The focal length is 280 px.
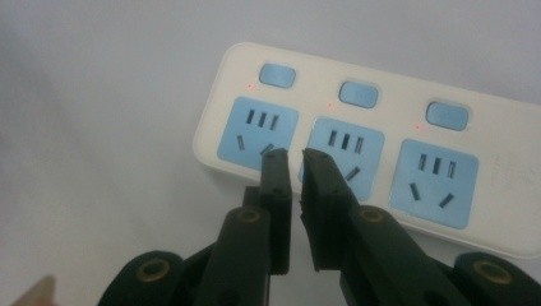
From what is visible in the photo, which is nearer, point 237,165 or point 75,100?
point 237,165

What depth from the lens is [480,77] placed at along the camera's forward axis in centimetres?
16.2

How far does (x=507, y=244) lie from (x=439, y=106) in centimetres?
6.6

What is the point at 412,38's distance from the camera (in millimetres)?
171

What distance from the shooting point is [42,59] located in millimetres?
197

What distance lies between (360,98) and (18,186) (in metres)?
0.22

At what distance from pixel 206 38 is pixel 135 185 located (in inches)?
4.18

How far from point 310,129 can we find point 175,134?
3.52 inches

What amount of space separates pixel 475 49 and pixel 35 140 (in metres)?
0.29

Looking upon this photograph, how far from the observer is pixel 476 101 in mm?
130

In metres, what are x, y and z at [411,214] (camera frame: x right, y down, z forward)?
(0.063, 0.028, 0.123)

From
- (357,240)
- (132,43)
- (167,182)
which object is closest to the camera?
(357,240)

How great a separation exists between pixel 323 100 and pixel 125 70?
13.8 centimetres

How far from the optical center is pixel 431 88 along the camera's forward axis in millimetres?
133

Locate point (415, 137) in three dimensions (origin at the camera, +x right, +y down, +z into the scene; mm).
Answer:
(68, -7, 129)

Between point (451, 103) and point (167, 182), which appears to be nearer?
point (451, 103)

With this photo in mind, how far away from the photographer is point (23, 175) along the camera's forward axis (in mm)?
182

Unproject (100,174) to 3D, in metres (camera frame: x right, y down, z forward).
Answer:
(-0.109, 0.014, 0.177)

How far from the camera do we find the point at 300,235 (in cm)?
15.6

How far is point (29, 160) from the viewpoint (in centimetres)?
18.4

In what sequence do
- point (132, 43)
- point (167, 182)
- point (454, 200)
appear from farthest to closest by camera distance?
point (132, 43) → point (167, 182) → point (454, 200)

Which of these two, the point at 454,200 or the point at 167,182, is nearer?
the point at 454,200

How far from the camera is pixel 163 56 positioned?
0.613ft
